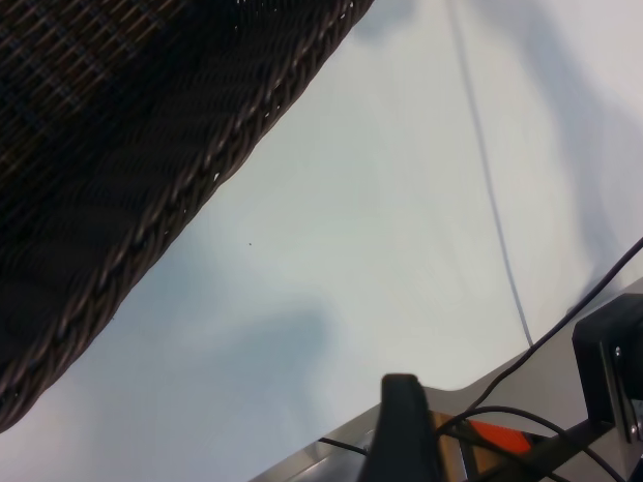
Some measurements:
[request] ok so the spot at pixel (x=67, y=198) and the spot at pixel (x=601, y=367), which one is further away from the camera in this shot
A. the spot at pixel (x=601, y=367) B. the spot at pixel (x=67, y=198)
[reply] A
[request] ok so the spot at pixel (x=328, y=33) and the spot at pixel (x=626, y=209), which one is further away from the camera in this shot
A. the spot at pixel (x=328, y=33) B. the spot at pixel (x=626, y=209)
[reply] B
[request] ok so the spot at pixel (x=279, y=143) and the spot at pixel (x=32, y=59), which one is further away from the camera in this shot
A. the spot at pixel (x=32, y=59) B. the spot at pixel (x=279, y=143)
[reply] B
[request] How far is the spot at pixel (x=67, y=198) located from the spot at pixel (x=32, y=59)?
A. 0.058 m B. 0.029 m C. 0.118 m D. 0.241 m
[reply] A
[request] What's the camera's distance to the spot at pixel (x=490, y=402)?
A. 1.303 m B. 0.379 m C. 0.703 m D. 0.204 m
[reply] B
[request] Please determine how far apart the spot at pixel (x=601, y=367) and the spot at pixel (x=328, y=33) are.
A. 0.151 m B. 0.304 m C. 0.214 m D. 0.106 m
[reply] B
